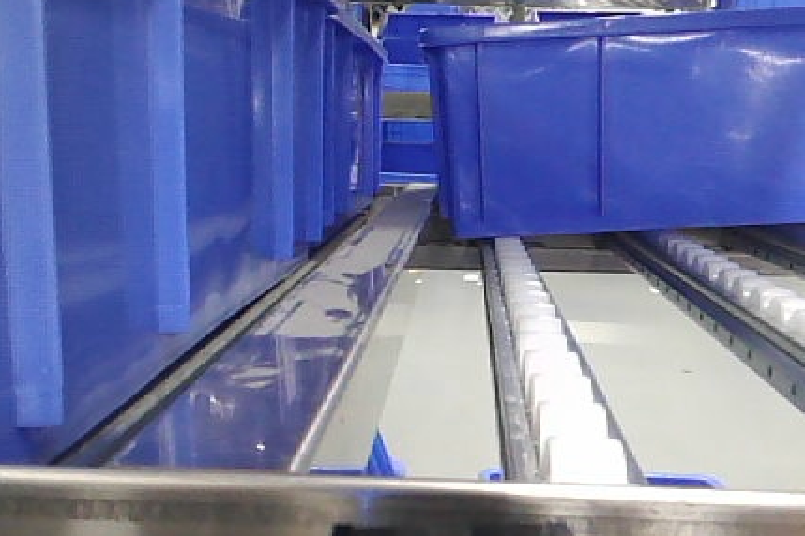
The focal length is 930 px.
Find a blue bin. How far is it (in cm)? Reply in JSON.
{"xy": [768, 117], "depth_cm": 74.4}
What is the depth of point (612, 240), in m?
0.815
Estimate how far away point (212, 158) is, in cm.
37.6
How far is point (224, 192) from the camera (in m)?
0.397
